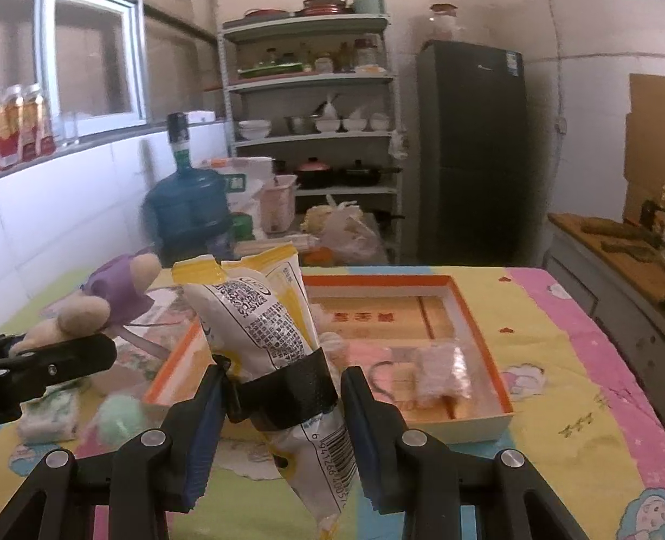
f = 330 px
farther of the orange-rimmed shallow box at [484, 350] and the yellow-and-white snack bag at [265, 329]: the orange-rimmed shallow box
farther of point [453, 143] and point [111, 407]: point [453, 143]
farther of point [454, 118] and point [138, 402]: point [454, 118]
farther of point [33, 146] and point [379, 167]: point [379, 167]
